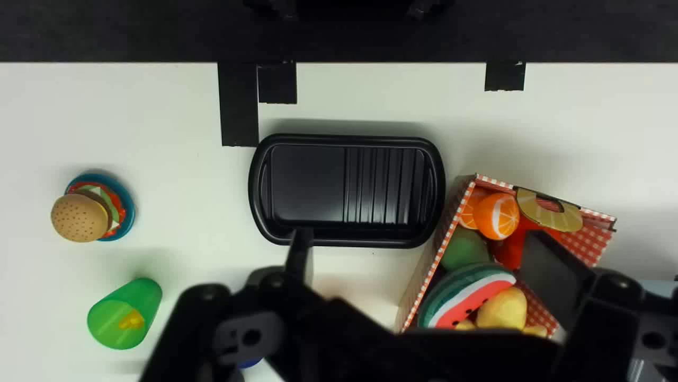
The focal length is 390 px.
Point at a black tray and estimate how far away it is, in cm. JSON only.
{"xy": [307, 182], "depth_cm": 53.9}
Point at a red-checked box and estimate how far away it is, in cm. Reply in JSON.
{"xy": [443, 245], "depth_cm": 45.6}
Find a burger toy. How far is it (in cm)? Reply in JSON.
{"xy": [80, 217], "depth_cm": 48.7}
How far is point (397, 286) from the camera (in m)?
0.583
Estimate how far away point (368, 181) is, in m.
0.535
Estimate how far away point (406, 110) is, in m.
0.509
